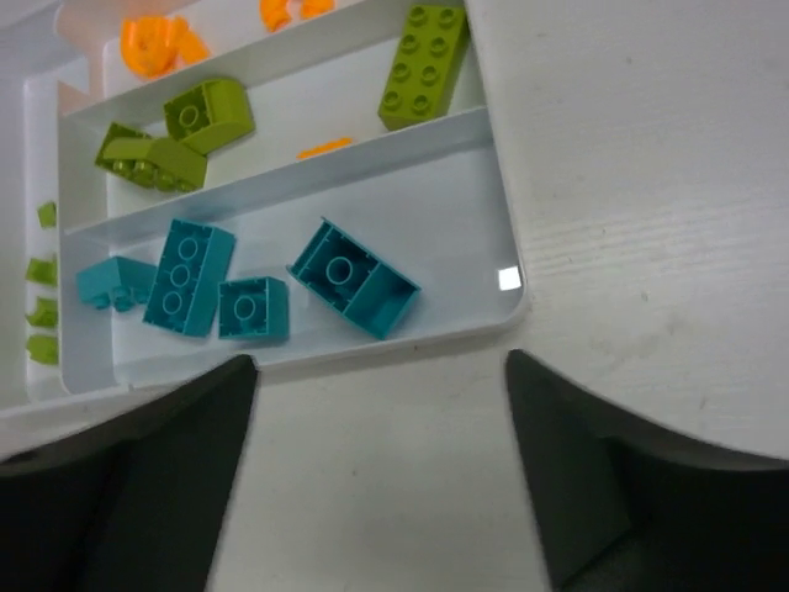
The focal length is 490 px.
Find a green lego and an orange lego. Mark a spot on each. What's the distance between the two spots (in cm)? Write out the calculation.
Green lego: pixel (428, 58), depth ~ 25.2 cm
Orange lego: pixel (340, 142), depth ~ 26.3 cm
Offset in the image plane ~ 6.2 cm
Depth offset = 26.3 - 25.2 = 1.1 cm
Distance = sqrt(offset in the image plane**2 + depth offset**2) = sqrt(6.2**2 + 1.1**2) = 6.3 cm
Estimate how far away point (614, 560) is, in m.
0.077
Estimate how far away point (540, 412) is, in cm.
11.5
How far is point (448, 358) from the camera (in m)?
0.251
